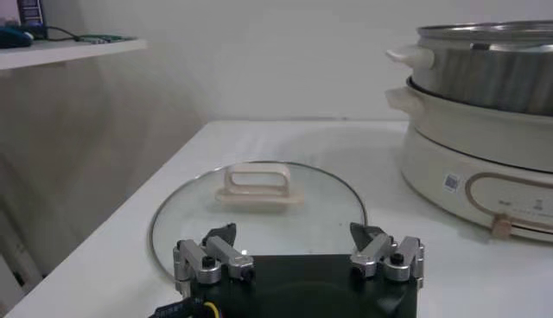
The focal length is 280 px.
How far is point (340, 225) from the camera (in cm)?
36.0
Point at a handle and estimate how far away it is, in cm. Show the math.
Location: (413, 55)
Edges: (389, 57), (434, 57)
Size in the image = 434 - 389 = 45 px
Real size ≈ 5.3 cm
Distance from the camera = focal length × real size / size in the image = 280 × 5.3 / 45 = 33.0 cm
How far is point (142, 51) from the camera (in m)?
0.713
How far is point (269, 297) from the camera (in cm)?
13.6
